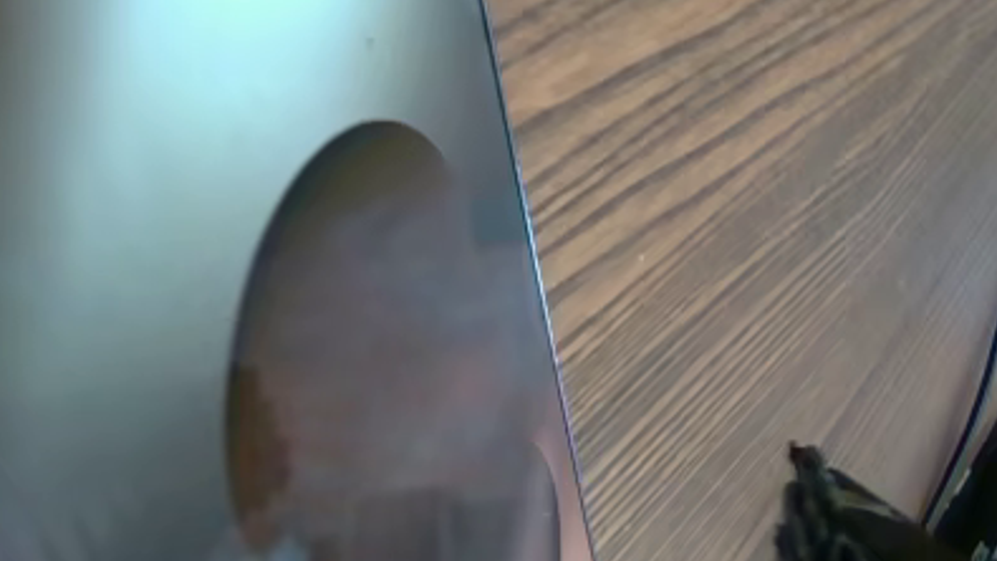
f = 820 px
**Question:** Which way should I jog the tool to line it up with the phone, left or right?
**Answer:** My answer: left.

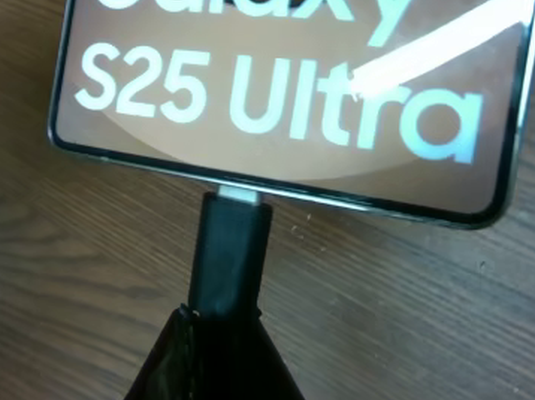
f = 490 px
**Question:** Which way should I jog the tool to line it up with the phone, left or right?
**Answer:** My answer: right.

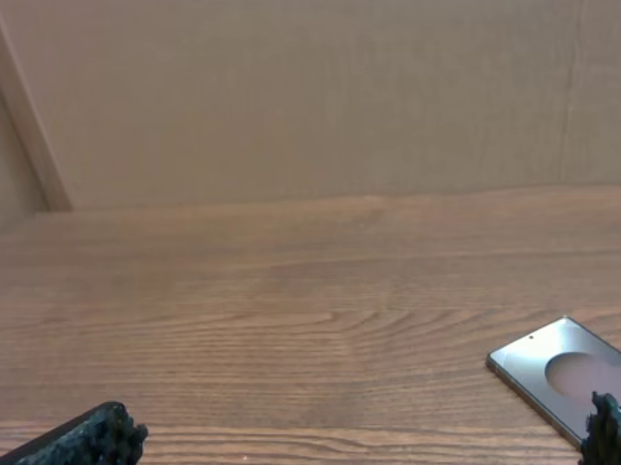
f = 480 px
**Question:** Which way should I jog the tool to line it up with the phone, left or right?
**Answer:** My answer: right.

